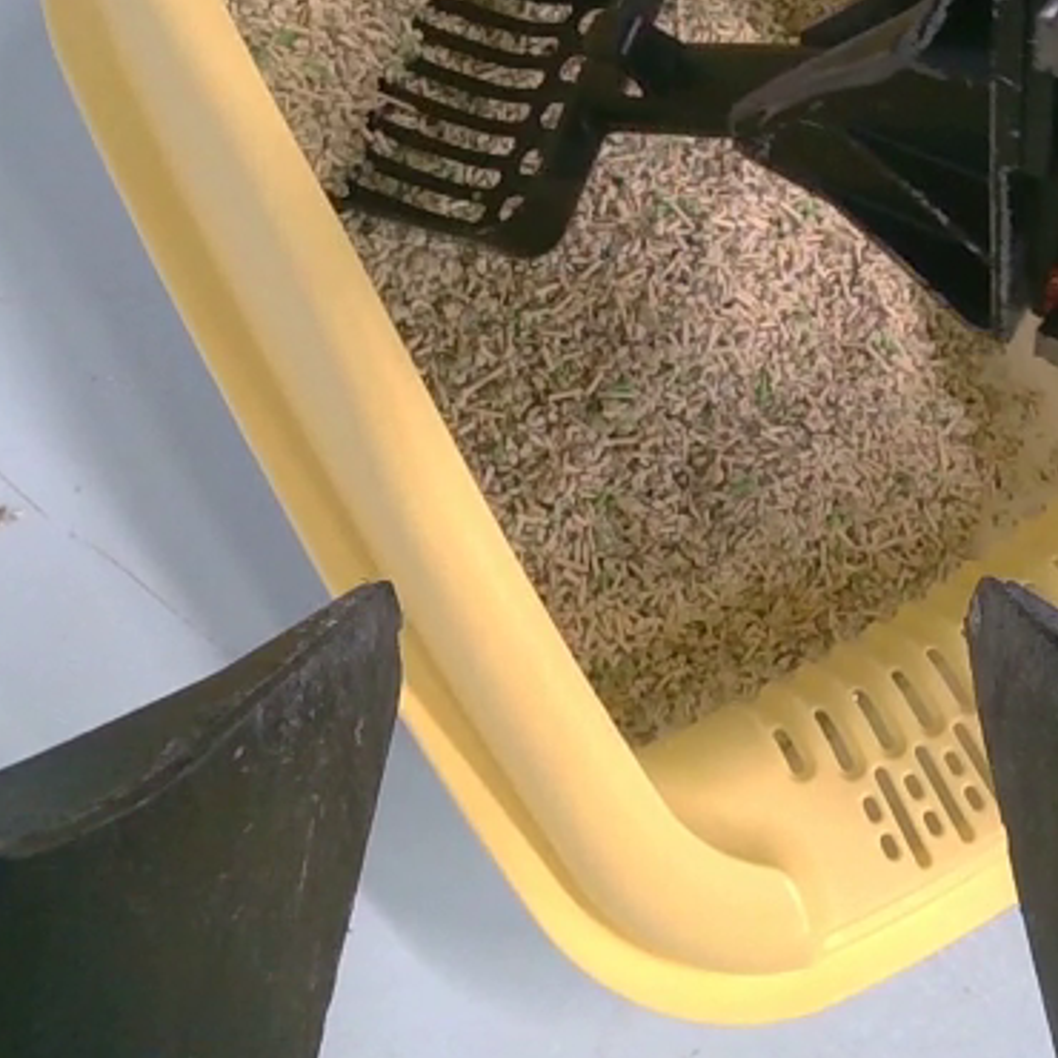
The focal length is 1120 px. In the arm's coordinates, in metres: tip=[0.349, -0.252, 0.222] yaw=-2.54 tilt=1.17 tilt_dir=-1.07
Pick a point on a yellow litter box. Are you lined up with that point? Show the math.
Yellow litter box: at (747, 870)
Going straight down, the gripper lands at: (578, 680)
Gap right in the image ≈ 0.041 m
Gap up in the image ≈ -0.041 m
Image right, in the arm's axes = (cos(yaw), sin(yaw)) = (cos(-2.54), sin(-2.54)) = (-0.824, -0.566)
Image up, in the arm's axes = (-sin(yaw), cos(yaw)) = (0.566, -0.824)
Move = gap right × image right + gap up × image up = 0.041 × (-0.824, -0.566) + (-0.041) × (0.566, -0.824) = (-0.057, 0.011) m
Goal = tip + move = (0.349, -0.252) + (-0.057, 0.011) = (0.292, -0.241) m
Length of the move = √((-0.057)² + 0.011²) = 0.058 m
Lined up (within 0.02 m)? 0.058 ≥ 0.02, so no
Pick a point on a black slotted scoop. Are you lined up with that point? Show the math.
Black slotted scoop: at (544, 55)
Going straight down, the gripper lands at: (578, 680)
Gap right in the image ≈ -0.011 m
Gap up in the image ≈ 0.169 m
Image right, in the arm's axes = (cos(yaw), sin(yaw)) = (cos(-2.54), sin(-2.54)) = (-0.824, -0.566)
Image up, in the arm's axes = (-sin(yaw), cos(yaw)) = (0.566, -0.824)
Move = gap right × image right + gap up × image up = -0.011 × (-0.824, -0.566) + 0.169 × (0.566, -0.824) = (0.105, -0.133) m
Goal = tip + move = (0.349, -0.252) + (0.105, -0.133) = (0.454, -0.385) m
Length of the move = √(0.105² + (-0.133)²) = 0.169 m
Lined up (within 0.02 m)? 0.169 ≥ 0.02, so no
